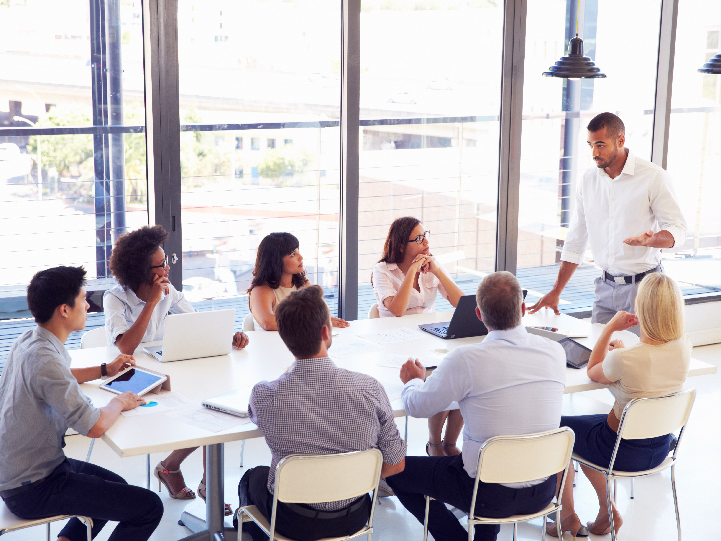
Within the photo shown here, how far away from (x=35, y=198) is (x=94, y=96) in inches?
23.9

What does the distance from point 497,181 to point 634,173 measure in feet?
4.10

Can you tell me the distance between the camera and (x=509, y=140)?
15.7 ft

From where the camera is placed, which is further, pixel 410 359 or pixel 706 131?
pixel 706 131

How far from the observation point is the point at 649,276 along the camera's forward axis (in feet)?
8.42

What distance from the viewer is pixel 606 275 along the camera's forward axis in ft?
12.6

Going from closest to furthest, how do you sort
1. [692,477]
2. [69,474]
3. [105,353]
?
[69,474], [105,353], [692,477]

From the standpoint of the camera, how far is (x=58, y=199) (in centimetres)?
384

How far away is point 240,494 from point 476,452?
2.57 feet

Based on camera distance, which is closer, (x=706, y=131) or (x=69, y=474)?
(x=69, y=474)

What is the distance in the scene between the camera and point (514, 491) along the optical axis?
7.65ft

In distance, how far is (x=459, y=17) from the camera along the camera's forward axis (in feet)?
14.8

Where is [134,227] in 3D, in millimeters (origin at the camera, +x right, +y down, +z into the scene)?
(-1233, -235, 4027)

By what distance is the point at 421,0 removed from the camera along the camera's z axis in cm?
435

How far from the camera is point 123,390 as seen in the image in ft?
8.05

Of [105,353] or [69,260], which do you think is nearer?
[105,353]

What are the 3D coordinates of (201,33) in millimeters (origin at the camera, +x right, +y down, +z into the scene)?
(-842, -1260, 3920)

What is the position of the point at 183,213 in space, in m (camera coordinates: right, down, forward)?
(-0.97, -0.31, 4.06)

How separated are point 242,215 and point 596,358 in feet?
7.41

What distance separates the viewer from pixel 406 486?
99.5 inches

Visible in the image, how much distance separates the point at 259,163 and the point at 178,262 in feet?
2.40

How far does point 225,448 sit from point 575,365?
1.85m

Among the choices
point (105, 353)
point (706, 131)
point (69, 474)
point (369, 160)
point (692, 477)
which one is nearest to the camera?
point (69, 474)
